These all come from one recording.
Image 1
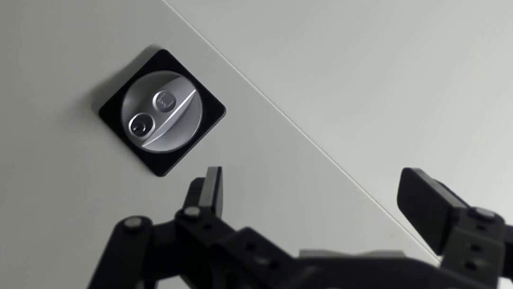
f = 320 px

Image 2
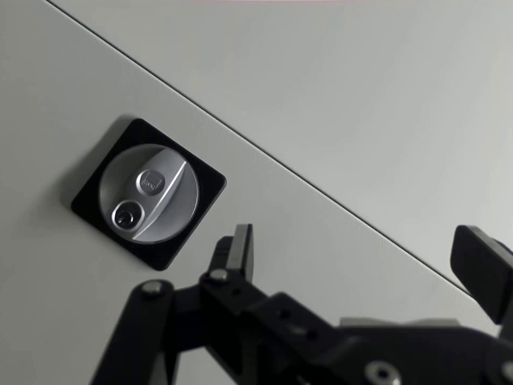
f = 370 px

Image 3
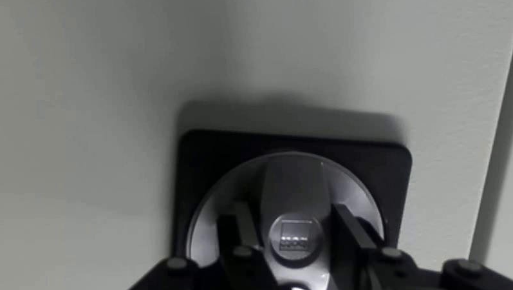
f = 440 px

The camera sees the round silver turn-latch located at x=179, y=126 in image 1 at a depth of 296 mm.
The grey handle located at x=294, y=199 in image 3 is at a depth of 162 mm.
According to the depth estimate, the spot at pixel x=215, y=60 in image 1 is 318 mm from the camera.
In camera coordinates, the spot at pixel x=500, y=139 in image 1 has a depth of 320 mm.
